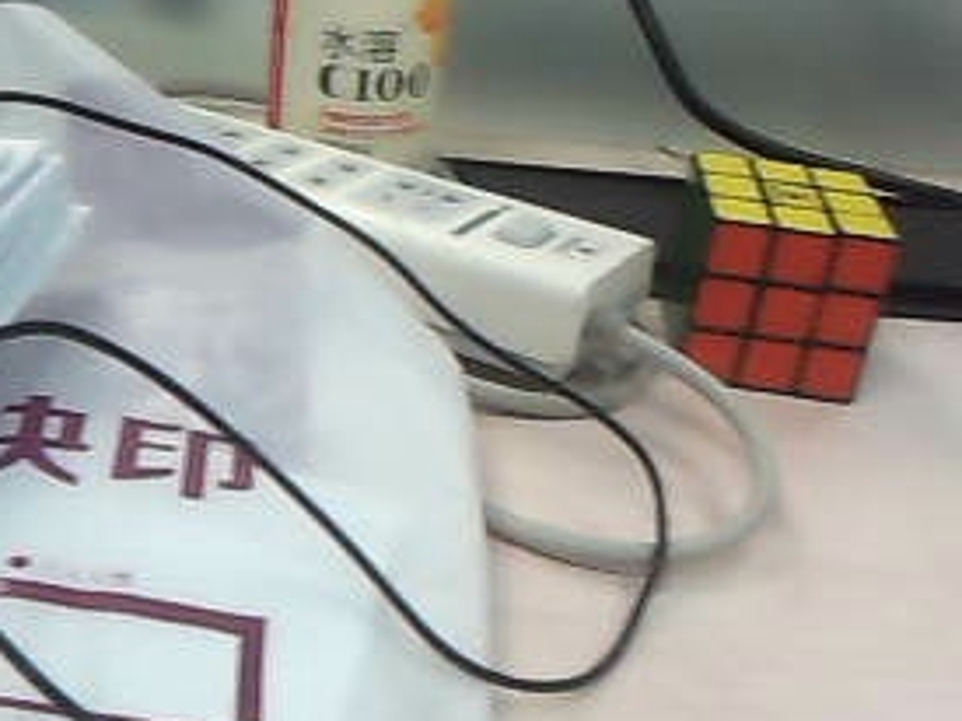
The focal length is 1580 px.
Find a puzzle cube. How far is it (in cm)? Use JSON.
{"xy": [788, 246], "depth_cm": 47.9}
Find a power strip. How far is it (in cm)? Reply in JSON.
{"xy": [515, 267], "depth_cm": 46.1}
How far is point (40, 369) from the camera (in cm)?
39.3
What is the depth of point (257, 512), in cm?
35.8
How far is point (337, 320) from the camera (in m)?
0.42
